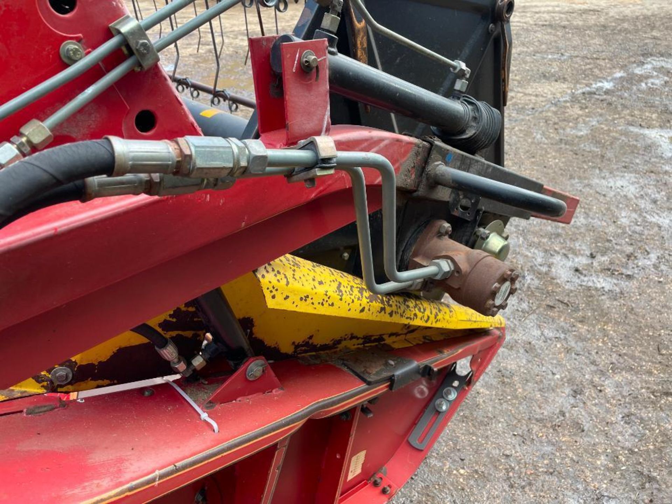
Q1. Tell me the distance from the viewpoint to the black hydraulic cylinder seen at (408,99). No need to be exact.
A1. The camera is 1099 mm from the black hydraulic cylinder seen at (408,99).

Q2. Please compute the straight-line distance between the grey steel tube seen at (498,191) and the union coupling seen at (189,156). No need to be exact.
A2. ~496 mm

Q3. Need the closer of the hose clamp seen at (135,40) and the grey steel tube seen at (498,191) to the camera.
A3. The hose clamp is in front.

Q4. Between the spot at (491,75) and the spot at (65,56), which is at greater depth?
A4. The spot at (491,75), I'd say.

